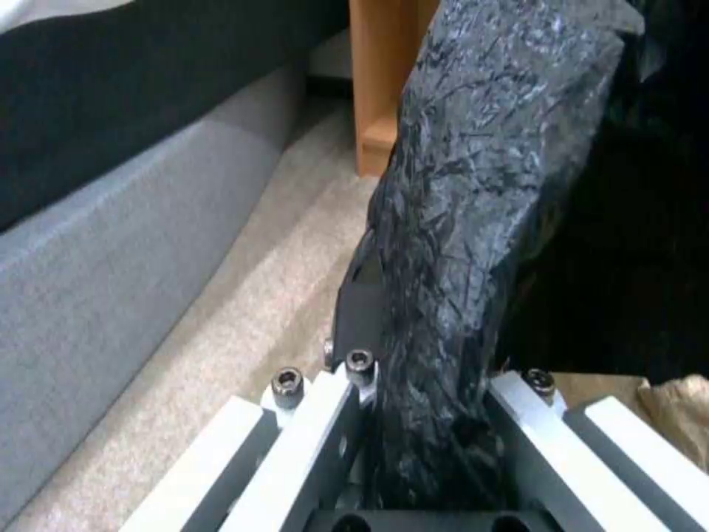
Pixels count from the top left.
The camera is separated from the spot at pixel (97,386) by 414 millimeters.
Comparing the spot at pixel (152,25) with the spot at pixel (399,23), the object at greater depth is the spot at pixel (399,23).
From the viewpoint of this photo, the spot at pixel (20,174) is 333 millimeters away.
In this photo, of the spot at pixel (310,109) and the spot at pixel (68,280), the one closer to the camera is the spot at pixel (68,280).
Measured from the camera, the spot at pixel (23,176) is 336 millimeters away.
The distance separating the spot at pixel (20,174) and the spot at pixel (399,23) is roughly 672 millimeters.
